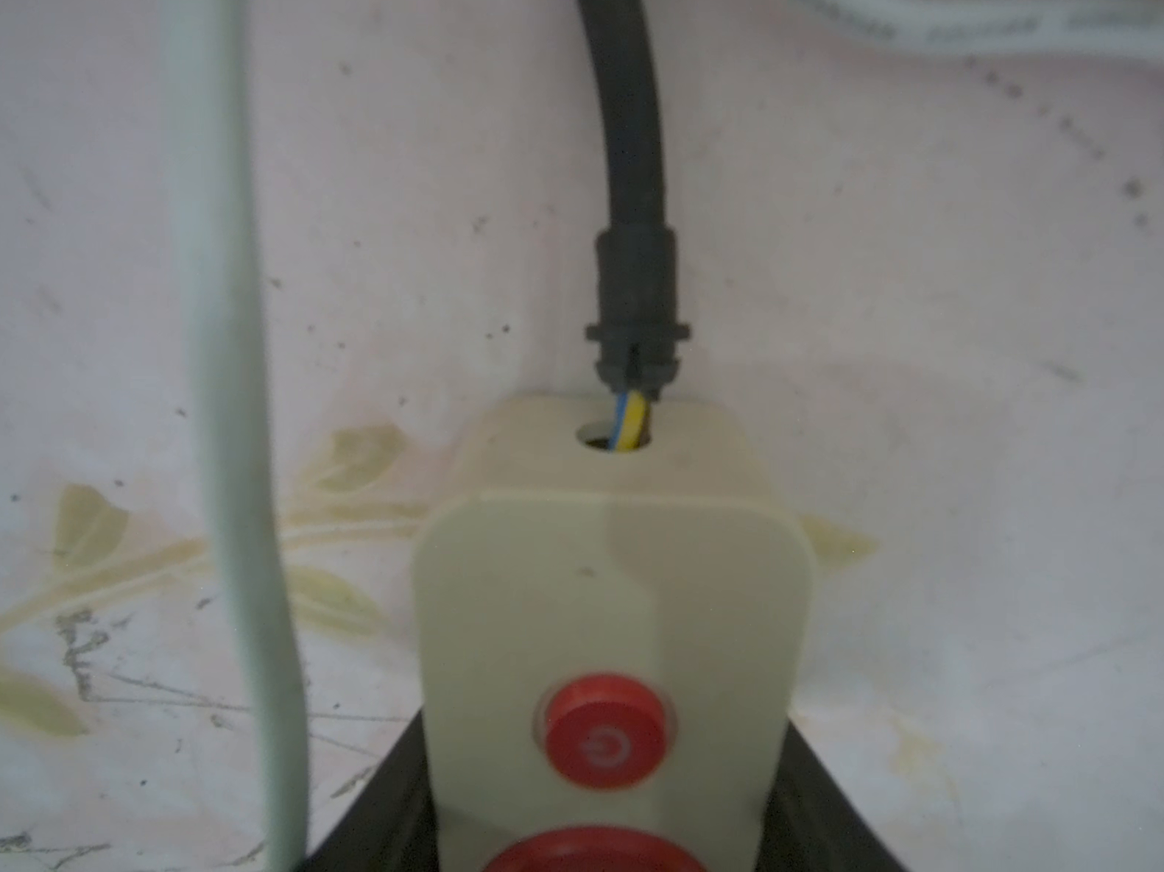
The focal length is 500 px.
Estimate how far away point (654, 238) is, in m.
0.065
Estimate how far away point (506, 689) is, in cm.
6.6
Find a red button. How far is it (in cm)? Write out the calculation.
Location: (607, 720)
Edges: (543, 731), (667, 731)
Size in pixels = 667 − 543 = 124 px
Physical size ≈ 1.6 cm
Distance = focal length × physical size ÷ size in pixels = 500 × 1.6 ÷ 124 = 6.5 cm
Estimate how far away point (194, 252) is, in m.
0.077
